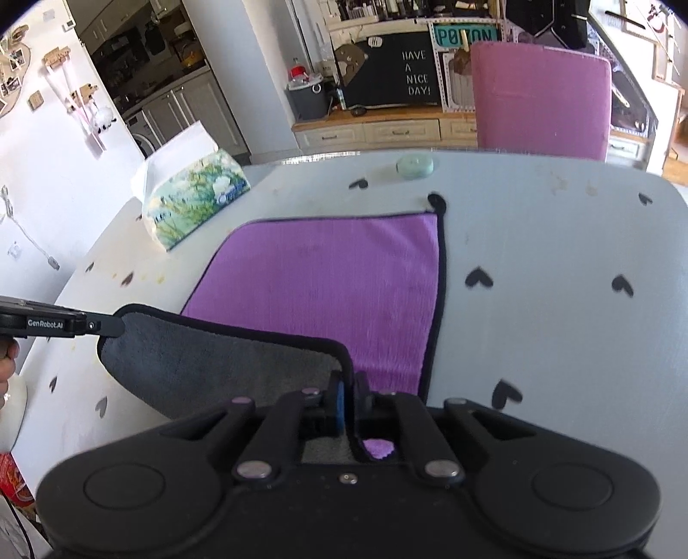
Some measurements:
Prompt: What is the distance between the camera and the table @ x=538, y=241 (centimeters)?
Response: 30.2 centimeters

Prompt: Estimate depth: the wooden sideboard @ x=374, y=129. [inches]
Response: 69.6 inches

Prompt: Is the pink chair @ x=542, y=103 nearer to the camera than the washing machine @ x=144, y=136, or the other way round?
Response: the pink chair

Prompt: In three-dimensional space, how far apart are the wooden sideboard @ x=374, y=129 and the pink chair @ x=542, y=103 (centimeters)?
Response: 102.5 centimeters

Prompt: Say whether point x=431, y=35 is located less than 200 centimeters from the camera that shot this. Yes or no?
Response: yes

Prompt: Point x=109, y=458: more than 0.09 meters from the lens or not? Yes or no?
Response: no

